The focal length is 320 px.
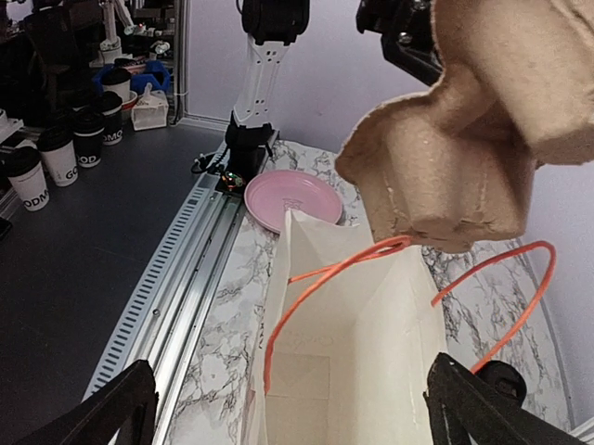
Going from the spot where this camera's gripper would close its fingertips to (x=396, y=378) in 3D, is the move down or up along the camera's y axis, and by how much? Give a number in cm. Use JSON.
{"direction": "down", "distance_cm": 7.8}

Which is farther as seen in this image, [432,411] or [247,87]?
[247,87]

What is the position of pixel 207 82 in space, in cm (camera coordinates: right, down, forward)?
(-22.9, -38.6, 81.9)

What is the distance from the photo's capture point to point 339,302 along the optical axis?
12.76 inches

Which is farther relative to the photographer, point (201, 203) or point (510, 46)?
point (201, 203)

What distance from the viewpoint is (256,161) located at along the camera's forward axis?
0.715 metres

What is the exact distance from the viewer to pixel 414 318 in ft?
0.772

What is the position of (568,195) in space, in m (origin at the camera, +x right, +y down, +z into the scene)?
(0.689, -0.062, 0.580)

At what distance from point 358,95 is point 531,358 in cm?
74.0

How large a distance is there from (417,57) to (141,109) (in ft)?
2.664

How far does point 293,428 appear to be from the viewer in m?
0.341

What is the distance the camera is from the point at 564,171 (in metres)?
0.603

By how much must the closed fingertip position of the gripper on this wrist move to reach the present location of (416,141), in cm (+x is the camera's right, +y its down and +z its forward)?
(4.6, -8.1, 1.6)

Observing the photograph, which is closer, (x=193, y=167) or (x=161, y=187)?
(x=161, y=187)

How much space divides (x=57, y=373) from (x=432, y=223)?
49.5 cm

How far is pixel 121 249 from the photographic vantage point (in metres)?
0.514

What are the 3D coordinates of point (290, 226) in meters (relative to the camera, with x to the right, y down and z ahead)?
(0.001, 0.005, 0.249)

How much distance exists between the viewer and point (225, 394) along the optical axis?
376 mm

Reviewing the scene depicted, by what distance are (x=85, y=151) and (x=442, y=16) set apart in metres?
0.750

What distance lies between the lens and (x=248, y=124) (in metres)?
0.587

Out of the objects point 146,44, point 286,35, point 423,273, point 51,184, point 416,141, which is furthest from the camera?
point 146,44

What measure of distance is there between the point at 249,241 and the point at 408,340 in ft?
1.277

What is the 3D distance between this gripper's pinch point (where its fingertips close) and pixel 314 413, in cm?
32.7

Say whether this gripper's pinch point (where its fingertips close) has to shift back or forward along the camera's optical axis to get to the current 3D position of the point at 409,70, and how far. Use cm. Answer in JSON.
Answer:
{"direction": "forward", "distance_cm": 4.3}

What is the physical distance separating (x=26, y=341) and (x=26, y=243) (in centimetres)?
21.4

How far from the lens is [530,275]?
2.072 ft

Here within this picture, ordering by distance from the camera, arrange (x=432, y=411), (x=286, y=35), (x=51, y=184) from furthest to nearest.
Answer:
(x=51, y=184)
(x=286, y=35)
(x=432, y=411)
